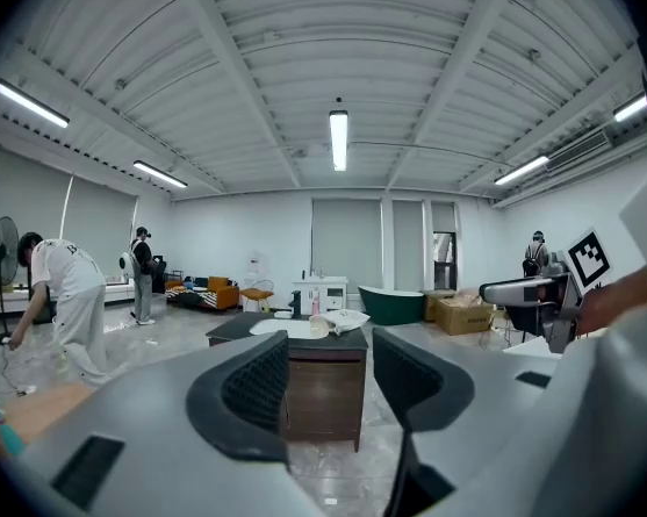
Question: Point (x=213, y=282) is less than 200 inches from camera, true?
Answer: yes

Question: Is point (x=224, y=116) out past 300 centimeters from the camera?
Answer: no

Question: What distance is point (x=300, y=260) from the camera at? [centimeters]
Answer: 363.6 centimeters

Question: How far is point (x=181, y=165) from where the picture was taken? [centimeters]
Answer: 238.0 centimeters

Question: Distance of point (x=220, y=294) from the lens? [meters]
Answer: 3.114 meters

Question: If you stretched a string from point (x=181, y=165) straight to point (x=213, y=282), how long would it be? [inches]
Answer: 98.1 inches

